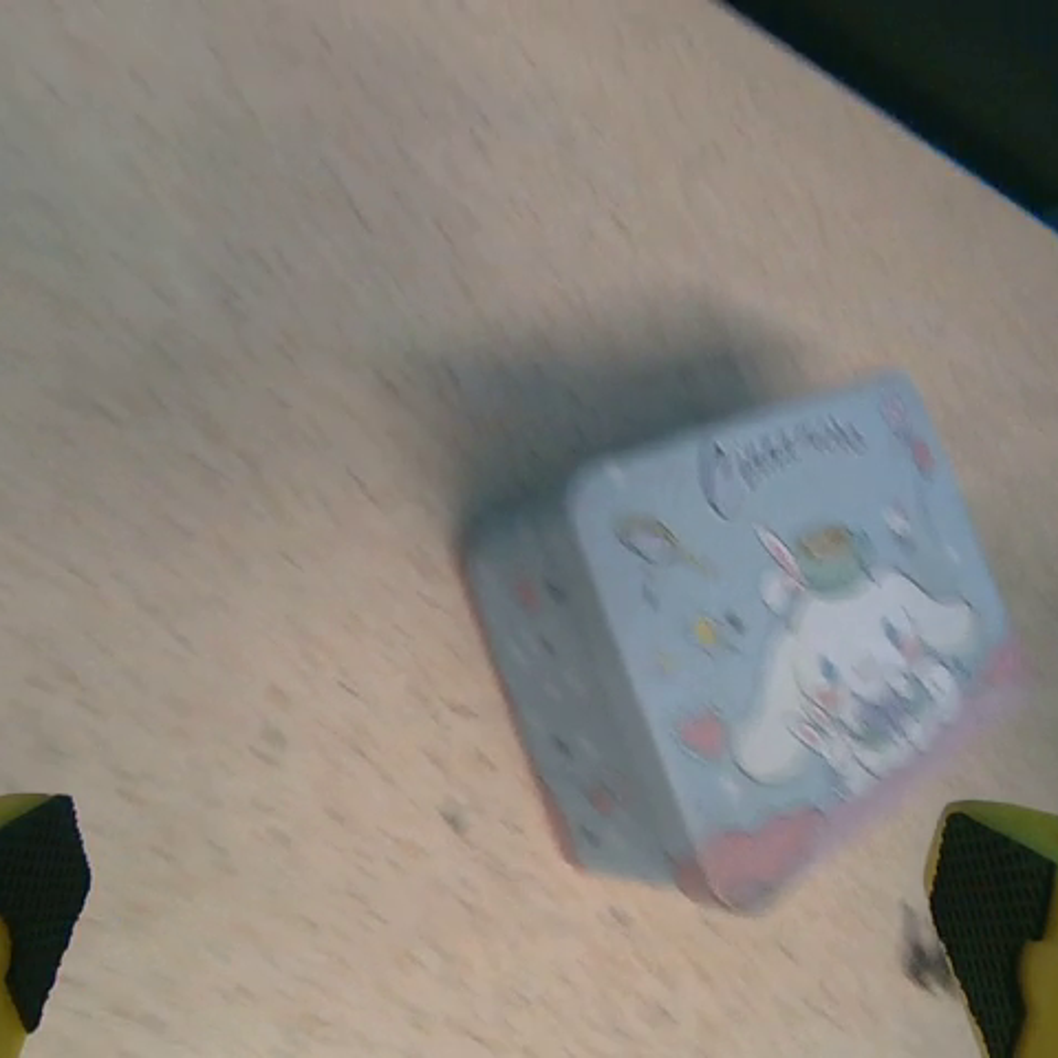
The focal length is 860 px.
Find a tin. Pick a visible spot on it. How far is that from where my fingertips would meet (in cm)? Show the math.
Where the fingertips would meet: pixel (498, 843), depth ~ 9.3 cm
Tin: pixel (772, 638), depth ~ 25.5 cm
Forward = object depth - fingertip depth = 25.5 - 9.3 = 16.2 cm
Right of the fingertips ~ 8.4 cm
Down from the fingertips ~ -0.1 cm
Total distance = sqrt(forward**2 + right**2 + down**2) = sqrt(16.2**2 + 8.4**2 + (-0.1)**2) = 18.2 cm
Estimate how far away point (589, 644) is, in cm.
23.8
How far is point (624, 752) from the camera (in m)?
0.238
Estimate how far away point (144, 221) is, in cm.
27.1
